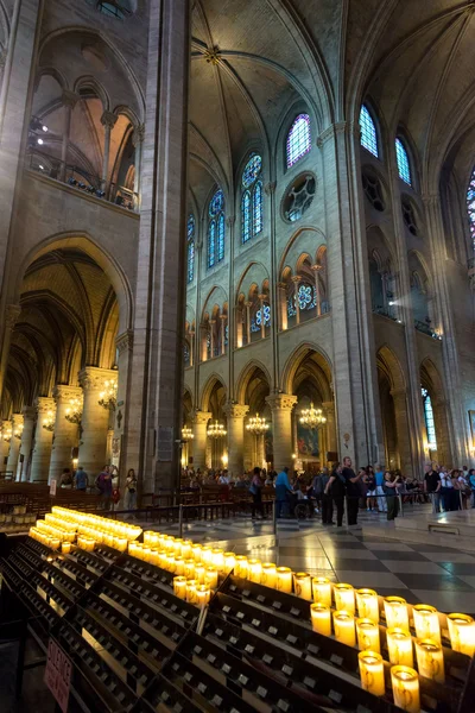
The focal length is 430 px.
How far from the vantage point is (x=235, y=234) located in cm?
2505

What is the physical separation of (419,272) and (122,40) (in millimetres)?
17461

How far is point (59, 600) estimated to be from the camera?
3102 mm

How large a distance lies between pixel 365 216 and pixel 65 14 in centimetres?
1338

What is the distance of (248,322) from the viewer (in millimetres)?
23078

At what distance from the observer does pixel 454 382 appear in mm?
21938

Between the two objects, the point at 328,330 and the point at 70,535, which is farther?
the point at 328,330

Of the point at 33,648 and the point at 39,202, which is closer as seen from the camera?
the point at 33,648

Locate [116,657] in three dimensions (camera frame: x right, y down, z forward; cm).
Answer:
(-63, 158, 223)

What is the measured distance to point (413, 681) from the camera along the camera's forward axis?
144cm

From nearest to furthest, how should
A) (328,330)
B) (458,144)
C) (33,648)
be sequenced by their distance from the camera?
(33,648) → (328,330) → (458,144)

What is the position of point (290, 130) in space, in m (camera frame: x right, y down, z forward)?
(2.85, -12.19, 22.92)

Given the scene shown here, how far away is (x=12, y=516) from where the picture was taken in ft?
26.1

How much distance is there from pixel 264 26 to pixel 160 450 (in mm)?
20187

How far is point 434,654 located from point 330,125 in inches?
834

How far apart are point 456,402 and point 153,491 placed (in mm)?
17440

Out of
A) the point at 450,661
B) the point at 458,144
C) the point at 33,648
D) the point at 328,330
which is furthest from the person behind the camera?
the point at 458,144

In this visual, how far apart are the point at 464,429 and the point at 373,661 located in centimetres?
2266

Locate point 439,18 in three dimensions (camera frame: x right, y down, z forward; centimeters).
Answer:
(952, -1588, 1998)

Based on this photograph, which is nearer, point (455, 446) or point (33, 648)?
point (33, 648)

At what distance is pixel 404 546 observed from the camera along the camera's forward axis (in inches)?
231

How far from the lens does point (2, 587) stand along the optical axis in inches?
164

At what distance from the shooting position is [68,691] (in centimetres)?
210
